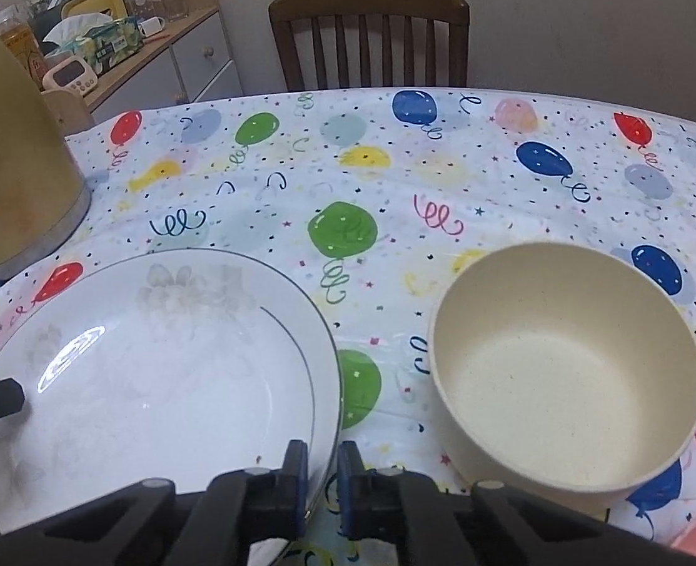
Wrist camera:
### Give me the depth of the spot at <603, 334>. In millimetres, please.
Roughly 196 millimeters from the viewpoint.

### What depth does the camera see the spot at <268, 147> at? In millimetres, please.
Roughly 386 millimeters.

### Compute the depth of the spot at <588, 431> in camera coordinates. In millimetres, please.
Looks like 183 millimeters.

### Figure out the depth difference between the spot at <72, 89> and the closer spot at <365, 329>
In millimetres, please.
269 millimeters more distance.

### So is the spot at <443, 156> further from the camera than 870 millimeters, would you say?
no

